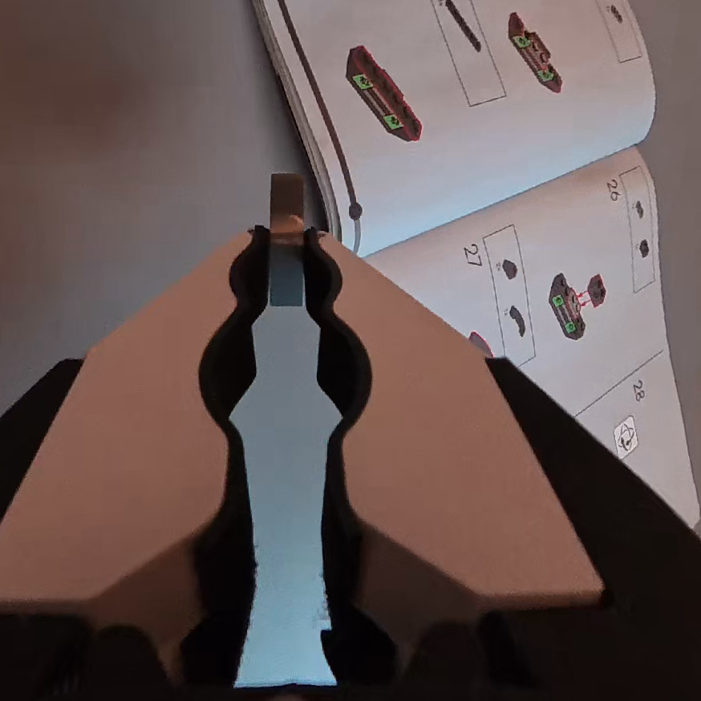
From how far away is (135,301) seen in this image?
0.537 ft

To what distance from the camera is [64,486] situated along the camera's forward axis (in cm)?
7.5

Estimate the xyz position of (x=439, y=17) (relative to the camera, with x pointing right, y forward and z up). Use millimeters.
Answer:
(28, 208, 113)

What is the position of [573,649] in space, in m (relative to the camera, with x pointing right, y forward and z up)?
(0.020, 0.065, -0.027)

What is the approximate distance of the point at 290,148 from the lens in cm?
18.7

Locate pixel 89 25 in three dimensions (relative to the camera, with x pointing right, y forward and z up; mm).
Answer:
(-66, 147, 82)

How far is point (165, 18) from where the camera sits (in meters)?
0.159

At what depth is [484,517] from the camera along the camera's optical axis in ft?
0.248

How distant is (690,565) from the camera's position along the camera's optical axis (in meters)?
0.073

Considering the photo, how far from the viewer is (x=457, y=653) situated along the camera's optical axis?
2.48 inches

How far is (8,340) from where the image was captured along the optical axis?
14.6 centimetres

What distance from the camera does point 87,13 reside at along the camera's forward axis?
0.147 meters
